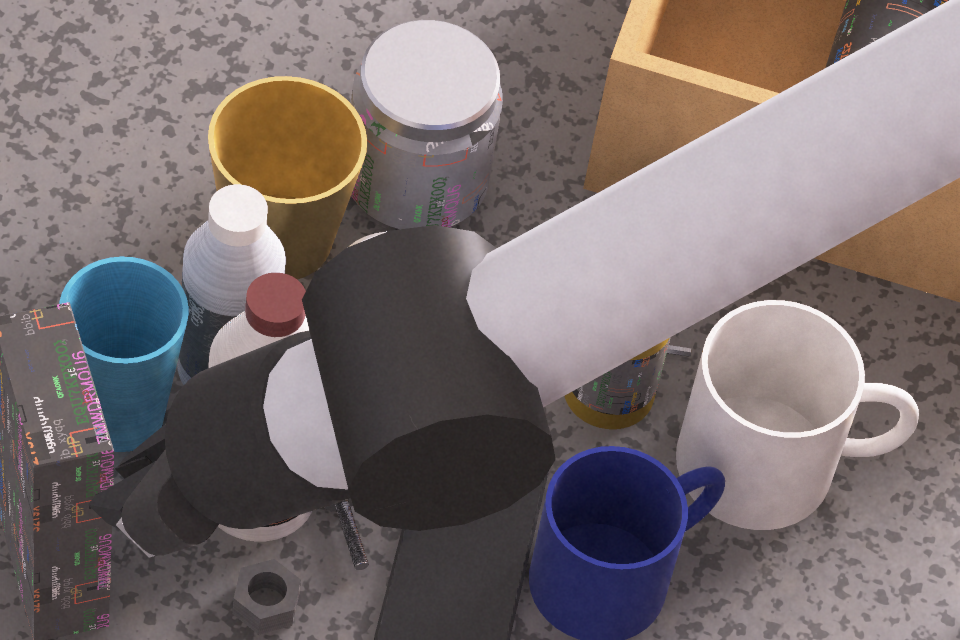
- What's the z-distance of the cup near (x=129, y=327) from the camera, in m?
- 1.90 meters
- How far from the cup near (x=129, y=327) is the spot at (x=136, y=130), in m?
- 0.18 meters
- From where this photo was taken, how far away is the mug near (x=613, y=540), in m?
- 1.91 meters
- Let me know the depth of the spot at (x=639, y=402). Use m.
- 1.94 meters
- the depth at the spot at (x=728, y=9), in m?
- 2.13 meters
- How far away does the spot at (x=443, y=60) sit from the point where this was shot, in m?
- 1.96 meters
- Camera-to-spot at (x=197, y=636) range, in m?
- 1.86 meters
